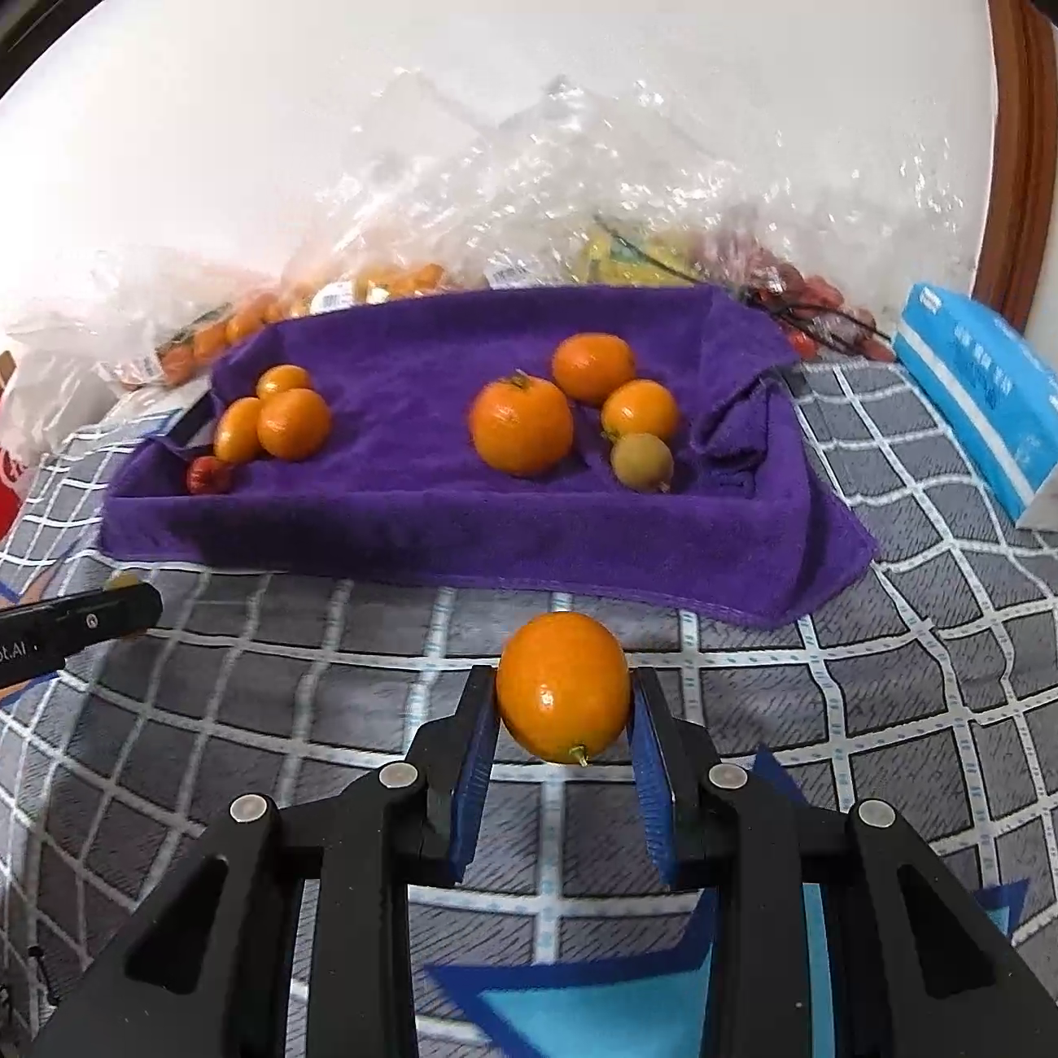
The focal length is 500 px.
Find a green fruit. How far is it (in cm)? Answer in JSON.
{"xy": [641, 456], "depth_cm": 18.9}
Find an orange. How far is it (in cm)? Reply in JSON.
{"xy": [564, 677], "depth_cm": 10.5}
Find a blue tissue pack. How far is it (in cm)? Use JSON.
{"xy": [962, 339], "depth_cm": 19.0}
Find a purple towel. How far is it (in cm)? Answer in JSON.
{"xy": [749, 541], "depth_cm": 15.0}
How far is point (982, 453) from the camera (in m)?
0.190
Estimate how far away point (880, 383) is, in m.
0.240
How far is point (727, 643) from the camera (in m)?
0.154
